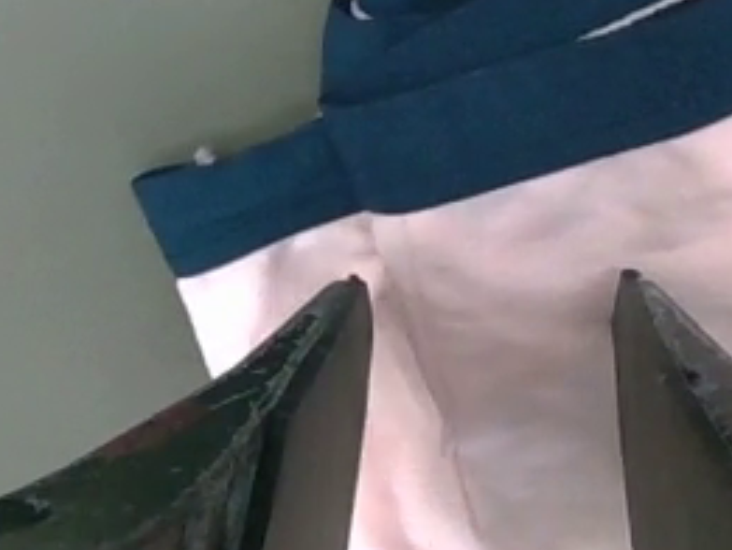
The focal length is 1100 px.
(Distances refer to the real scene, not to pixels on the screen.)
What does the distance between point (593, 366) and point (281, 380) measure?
0.06m

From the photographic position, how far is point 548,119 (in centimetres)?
13.5

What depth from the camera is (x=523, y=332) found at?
14.7 cm

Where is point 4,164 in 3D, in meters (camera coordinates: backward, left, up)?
(-0.157, 0.049, 0.016)

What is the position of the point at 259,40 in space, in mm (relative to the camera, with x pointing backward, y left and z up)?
(-152, 14, 32)

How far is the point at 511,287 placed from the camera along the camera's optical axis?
14.5 centimetres

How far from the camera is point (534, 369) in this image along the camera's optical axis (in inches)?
5.87

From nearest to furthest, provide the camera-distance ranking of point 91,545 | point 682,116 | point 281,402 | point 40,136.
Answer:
point 91,545, point 281,402, point 682,116, point 40,136

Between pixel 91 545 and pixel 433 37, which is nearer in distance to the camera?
pixel 91 545

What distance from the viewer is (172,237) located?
0.515 feet

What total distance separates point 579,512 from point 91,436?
0.08 meters

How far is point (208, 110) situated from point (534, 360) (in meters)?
0.06

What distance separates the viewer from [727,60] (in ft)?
0.42

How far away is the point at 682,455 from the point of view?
93 millimetres

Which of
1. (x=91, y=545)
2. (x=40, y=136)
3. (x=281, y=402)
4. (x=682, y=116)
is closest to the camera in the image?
(x=91, y=545)

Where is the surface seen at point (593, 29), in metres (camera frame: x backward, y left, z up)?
(-0.131, -0.028, 0.030)

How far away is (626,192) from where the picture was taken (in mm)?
138

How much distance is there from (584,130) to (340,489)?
0.05m

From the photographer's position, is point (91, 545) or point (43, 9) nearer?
point (91, 545)

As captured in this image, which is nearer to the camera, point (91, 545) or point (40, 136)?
point (91, 545)

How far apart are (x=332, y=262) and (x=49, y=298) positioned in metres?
0.04

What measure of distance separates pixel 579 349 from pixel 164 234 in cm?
5.9

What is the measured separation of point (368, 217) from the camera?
148 millimetres
